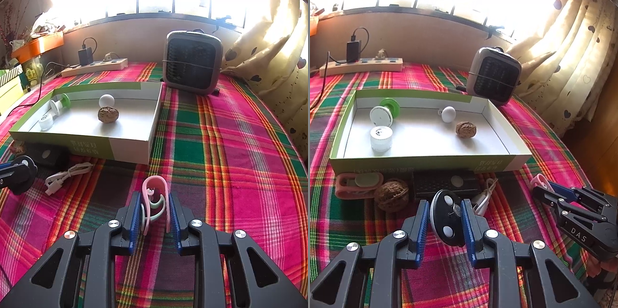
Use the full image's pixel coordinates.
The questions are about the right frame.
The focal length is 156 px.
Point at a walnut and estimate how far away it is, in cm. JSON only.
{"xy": [466, 129], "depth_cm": 20.9}
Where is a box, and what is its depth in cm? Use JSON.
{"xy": [418, 162], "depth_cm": 13.9}
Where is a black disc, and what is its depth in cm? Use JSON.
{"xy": [446, 218], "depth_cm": 10.6}
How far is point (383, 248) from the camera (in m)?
0.064
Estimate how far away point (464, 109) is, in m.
0.275
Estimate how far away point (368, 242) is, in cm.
10.9
